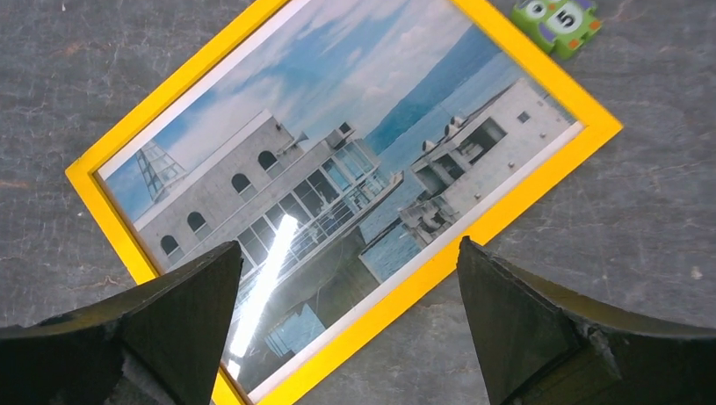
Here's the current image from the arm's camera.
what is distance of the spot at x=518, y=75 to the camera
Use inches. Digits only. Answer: 14
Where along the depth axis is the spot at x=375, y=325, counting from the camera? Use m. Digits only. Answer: 0.33
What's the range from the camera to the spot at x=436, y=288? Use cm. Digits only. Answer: 35
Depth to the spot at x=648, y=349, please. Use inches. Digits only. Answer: 2
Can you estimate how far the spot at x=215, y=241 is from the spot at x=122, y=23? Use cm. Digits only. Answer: 29
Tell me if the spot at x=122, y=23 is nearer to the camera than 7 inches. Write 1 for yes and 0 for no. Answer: 0
